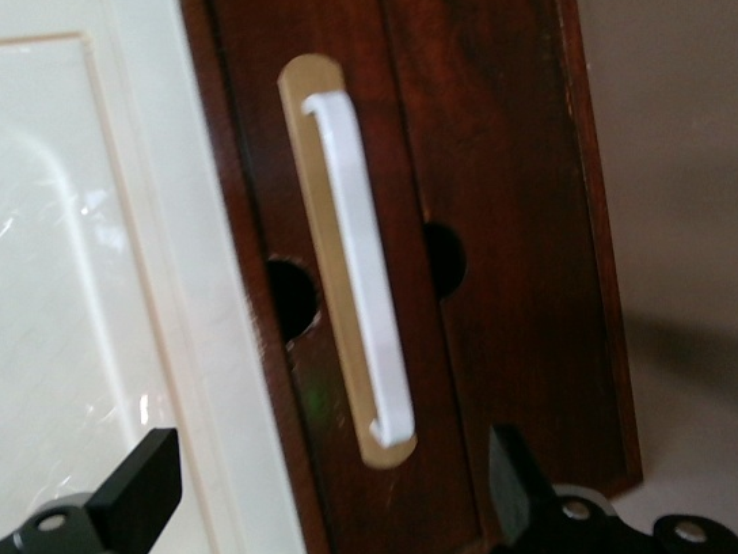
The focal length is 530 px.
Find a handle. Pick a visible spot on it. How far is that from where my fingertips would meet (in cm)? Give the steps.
Where the fingertips would meet: pixel (331, 408), depth ≈ 16.3 cm
Handle: pixel (364, 288), depth ≈ 22.7 cm
Ahead = object depth − fingertip depth = 22.7 − 16.3 = 6.4 cm
Right of the fingertips ≈ 1.0 cm
Down from the fingertips ≈ -3.1 cm
Distance = √(ahead² + right² + down²) = √(6.4² + 1.0² + (-3.1)²) = 7.2 cm
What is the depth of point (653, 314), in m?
0.28
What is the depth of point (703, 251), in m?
0.24
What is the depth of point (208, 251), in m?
0.24
